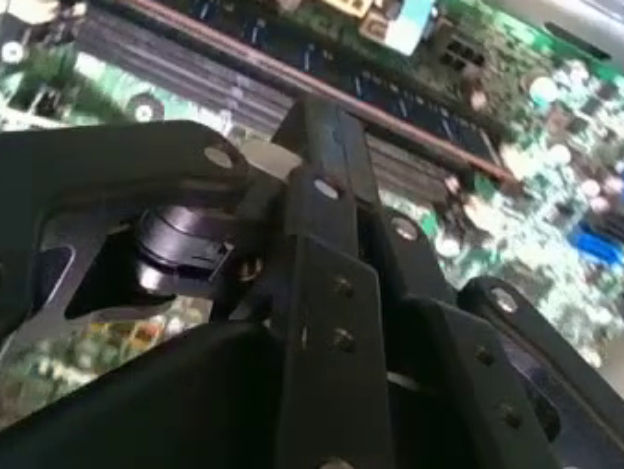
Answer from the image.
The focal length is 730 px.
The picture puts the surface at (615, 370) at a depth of 28.1 cm.
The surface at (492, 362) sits 9.2 cm from the camera.
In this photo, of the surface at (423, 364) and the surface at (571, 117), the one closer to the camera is the surface at (423, 364).
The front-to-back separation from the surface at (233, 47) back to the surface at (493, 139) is 3.7 cm.
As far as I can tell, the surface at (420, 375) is 9.3 cm from the camera.
